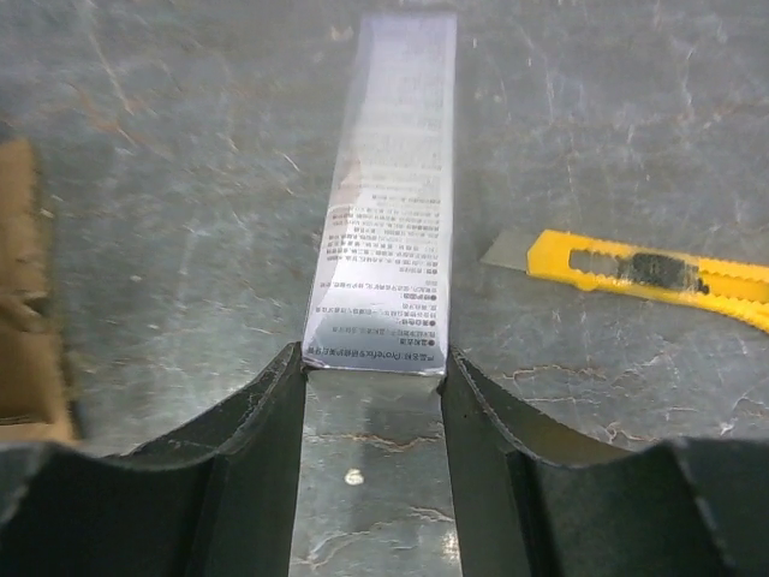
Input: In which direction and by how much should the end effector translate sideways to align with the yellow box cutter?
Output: right by 157 millimeters
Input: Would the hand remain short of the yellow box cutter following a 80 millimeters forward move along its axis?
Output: no
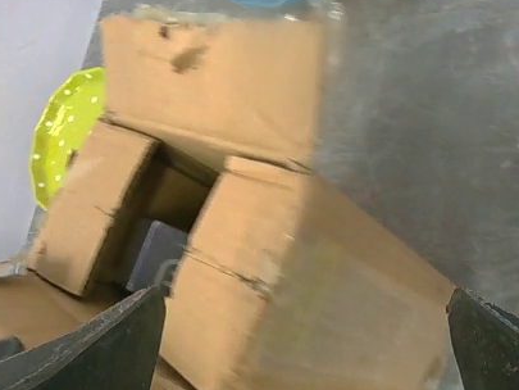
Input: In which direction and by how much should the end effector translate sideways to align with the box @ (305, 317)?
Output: left by 1 millimeter
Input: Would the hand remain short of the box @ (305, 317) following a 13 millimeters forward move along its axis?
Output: yes
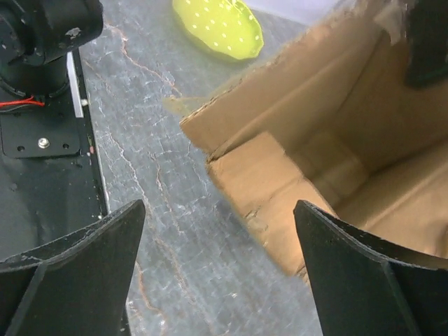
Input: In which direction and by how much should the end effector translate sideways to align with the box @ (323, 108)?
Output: right by 97 millimeters
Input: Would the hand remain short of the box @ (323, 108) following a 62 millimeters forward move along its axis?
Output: yes
